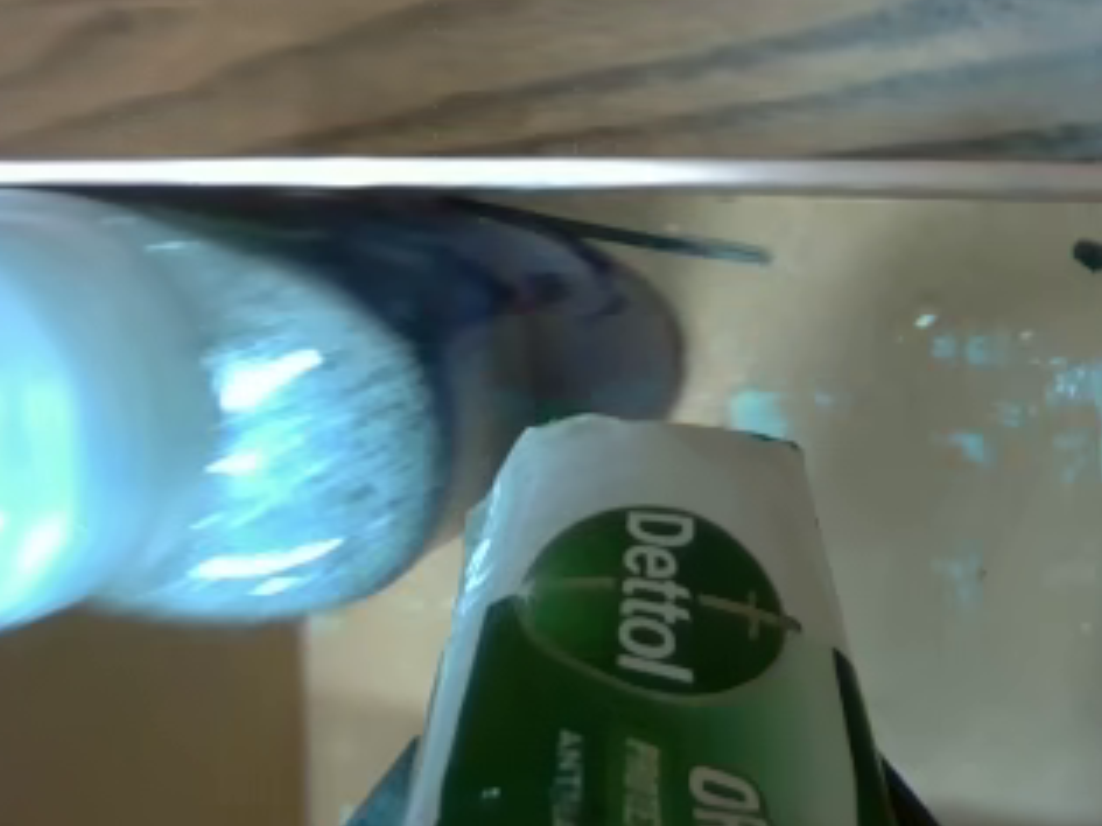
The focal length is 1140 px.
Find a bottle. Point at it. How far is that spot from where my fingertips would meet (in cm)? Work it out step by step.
Where the fingertips would meet: at (635, 797), depth ≈ 9.5 cm
Bottle: at (131, 404), depth ≈ 11.0 cm
Forward = object depth - fingertip depth = 11.0 - 9.5 = 1.5 cm
Right of the fingertips ≈ -4.9 cm
Down from the fingertips ≈ -3.3 cm
Total distance = √(forward² + right² + down²) = √(1.5² + (-4.9)² + (-3.3)²) = 6.1 cm
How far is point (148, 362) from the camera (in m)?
0.112
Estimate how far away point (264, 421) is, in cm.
12.0
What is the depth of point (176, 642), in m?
0.214
